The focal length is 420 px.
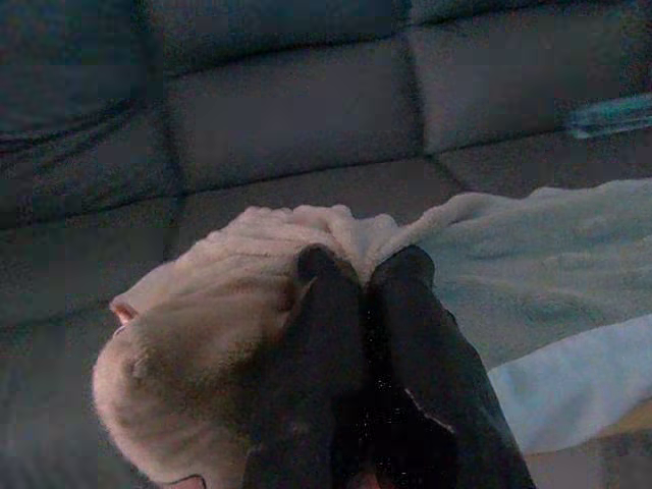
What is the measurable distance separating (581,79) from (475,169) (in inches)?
13.70

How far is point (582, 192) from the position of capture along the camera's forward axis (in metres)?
0.137

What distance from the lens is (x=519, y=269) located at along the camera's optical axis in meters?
0.119

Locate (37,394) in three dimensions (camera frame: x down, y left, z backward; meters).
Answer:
(0.173, 0.341, -0.483)

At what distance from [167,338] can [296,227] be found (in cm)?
5.6

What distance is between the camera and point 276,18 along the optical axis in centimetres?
82.5

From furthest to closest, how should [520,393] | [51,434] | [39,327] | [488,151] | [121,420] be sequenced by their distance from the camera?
[488,151], [39,327], [51,434], [520,393], [121,420]

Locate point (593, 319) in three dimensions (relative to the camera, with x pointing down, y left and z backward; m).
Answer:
(0.019, -0.067, -0.106)

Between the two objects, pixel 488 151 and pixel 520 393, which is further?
pixel 488 151

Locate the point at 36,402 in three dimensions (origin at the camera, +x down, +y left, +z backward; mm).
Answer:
(179, 337, -475)

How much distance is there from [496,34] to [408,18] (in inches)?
7.62

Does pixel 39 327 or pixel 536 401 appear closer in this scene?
pixel 536 401

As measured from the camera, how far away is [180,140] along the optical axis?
86.8 centimetres

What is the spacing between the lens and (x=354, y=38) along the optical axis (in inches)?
34.13

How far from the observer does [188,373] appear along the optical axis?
0.070m

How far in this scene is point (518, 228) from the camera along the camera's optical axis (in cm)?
12.3

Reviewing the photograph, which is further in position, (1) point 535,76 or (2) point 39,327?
(1) point 535,76

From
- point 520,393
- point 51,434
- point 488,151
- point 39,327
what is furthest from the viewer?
point 488,151

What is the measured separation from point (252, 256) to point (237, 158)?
0.798 metres

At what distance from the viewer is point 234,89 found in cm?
85.8

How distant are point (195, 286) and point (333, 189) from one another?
0.727m

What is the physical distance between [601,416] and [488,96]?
3.025ft

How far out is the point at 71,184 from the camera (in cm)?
82.5
